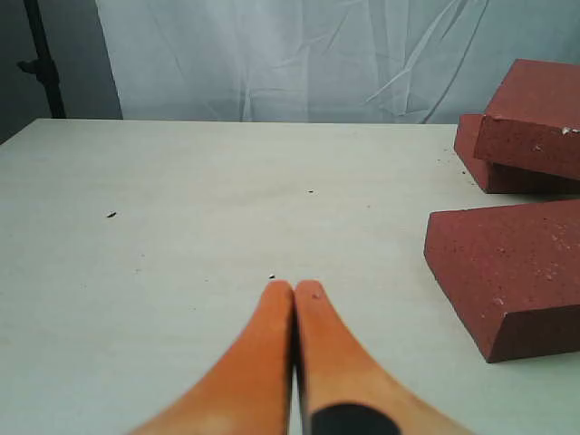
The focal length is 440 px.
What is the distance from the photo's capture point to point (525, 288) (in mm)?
305

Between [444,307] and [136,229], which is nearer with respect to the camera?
[444,307]

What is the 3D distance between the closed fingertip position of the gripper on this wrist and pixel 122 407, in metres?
0.226

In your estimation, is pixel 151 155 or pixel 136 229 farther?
pixel 151 155

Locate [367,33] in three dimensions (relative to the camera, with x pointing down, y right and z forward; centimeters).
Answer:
(-23.5, 11.3, 64.4)

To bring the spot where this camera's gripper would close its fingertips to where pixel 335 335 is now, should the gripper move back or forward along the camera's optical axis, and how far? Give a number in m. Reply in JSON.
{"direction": "back", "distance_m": 0.033}

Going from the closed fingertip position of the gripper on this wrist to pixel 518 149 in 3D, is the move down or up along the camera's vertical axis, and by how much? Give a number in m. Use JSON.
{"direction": "up", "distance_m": 0.078}

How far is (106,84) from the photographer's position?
0.721 m

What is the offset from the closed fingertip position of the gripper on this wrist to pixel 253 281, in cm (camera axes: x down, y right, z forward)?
(4.1, -3.2, 26.7)

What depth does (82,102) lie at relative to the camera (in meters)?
0.738

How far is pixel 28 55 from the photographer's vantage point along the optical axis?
2.302 ft

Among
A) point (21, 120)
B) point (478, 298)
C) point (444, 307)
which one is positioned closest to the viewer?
point (478, 298)

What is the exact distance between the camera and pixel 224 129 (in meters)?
0.667

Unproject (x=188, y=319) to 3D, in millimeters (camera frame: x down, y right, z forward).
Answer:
(95, -79, 350)

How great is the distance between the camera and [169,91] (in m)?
0.703

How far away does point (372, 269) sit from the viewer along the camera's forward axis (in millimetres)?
398

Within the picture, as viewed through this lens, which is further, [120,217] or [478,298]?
[120,217]

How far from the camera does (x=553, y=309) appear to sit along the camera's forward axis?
0.954 ft

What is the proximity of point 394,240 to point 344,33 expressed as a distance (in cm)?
34.9

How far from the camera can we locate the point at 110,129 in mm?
664

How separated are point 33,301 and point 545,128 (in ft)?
1.557

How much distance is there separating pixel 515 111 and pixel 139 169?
428 millimetres

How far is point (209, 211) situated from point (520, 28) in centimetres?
50.9

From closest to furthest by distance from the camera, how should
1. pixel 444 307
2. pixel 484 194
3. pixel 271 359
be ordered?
pixel 271 359, pixel 444 307, pixel 484 194

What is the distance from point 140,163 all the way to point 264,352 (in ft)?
1.737

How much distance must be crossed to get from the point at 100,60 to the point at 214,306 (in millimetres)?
511

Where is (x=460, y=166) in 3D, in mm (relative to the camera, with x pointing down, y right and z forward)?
(-39, 217, 564)
